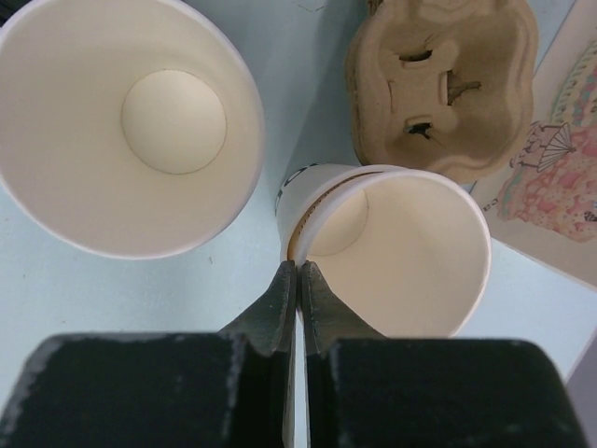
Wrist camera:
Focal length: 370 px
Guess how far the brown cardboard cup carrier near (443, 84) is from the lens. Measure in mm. 235 mm or so.
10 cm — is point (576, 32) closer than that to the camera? nope
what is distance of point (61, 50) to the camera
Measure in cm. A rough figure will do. 12 cm or so.
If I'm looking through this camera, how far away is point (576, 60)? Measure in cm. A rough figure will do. Approximately 25 cm.
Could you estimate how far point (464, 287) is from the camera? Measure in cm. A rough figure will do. It's roughly 17 cm from the lens.
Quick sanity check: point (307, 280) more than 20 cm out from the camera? nope
